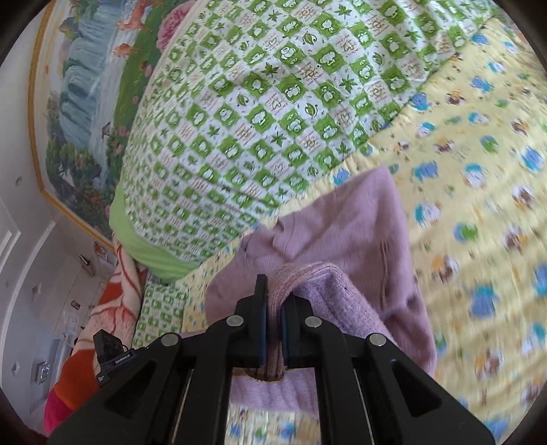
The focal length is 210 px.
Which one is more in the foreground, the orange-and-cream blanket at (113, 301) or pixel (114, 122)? Pixel (114, 122)
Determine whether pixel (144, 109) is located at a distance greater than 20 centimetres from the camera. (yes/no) Yes
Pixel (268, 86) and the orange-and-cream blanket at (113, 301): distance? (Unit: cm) ~89.4 centimetres
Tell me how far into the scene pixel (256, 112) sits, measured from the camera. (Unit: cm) ~31.5 centimetres
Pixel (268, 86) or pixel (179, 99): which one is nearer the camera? Pixel (268, 86)
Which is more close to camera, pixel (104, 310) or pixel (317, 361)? Pixel (317, 361)
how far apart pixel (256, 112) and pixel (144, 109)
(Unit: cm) ~38.6 centimetres
